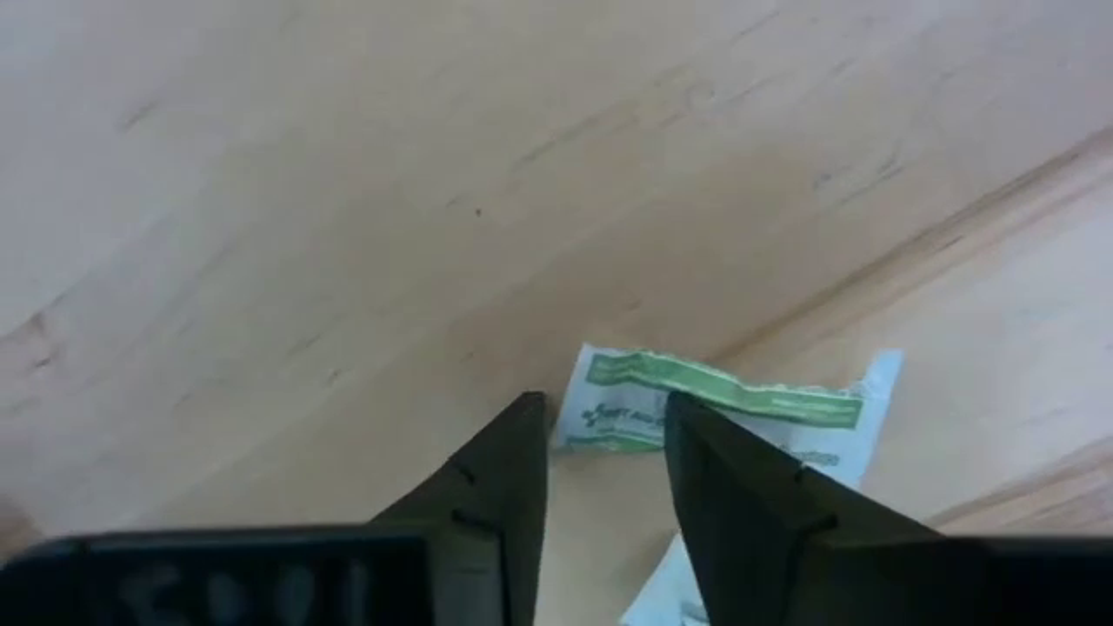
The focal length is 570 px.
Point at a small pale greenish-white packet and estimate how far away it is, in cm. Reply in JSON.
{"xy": [821, 423], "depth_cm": 10.7}
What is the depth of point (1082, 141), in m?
0.093
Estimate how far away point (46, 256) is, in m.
0.102
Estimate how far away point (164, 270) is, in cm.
10.2
